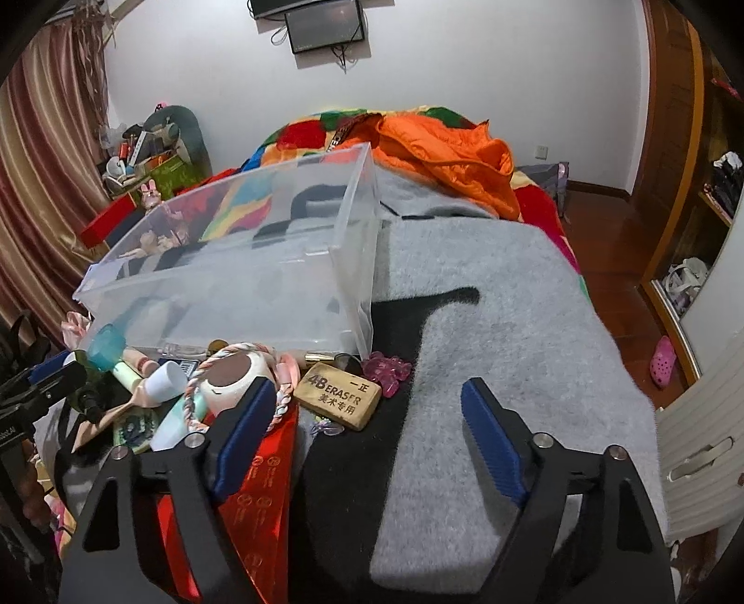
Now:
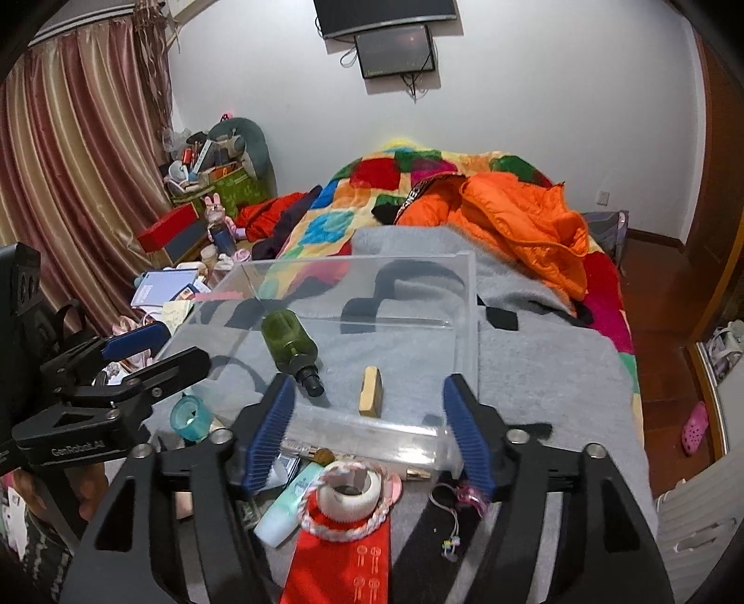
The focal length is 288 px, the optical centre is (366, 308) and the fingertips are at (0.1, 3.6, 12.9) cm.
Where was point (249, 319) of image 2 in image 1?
[171, 261]
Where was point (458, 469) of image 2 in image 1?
[366, 348]
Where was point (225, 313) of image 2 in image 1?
[151, 264]
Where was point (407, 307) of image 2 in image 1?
[318, 219]
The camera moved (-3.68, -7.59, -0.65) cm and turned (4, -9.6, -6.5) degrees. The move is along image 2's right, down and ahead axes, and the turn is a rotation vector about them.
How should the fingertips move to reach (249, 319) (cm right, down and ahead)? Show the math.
Match in image 1: (171, 261)
Lens distortion: too large to triangulate
Depth by eye ≈ 33.0 cm
Right of the camera ≈ -14.2 cm
Down from the camera ≈ 1.3 cm
Offset = (right, down, depth) − fingertips = (-14.2, 1.3, 33.0) − (0.1, 3.6, 12.9) = (-14.3, -2.3, 20.1) cm
Would the fingertips close on that exact spot? no
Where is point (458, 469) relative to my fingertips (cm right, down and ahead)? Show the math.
Match in image 1: (366, 348)
Lens distortion: too large to triangulate
Depth by eye ≈ 15.7 cm
Right of the camera ≈ 5.9 cm
Down from the camera ≈ 10.4 cm
Offset = (right, down, depth) − fingertips = (5.9, 10.4, 15.7) − (0.1, 3.6, 12.9) = (5.8, 6.8, 2.8) cm
Would the fingertips close on that exact spot? no
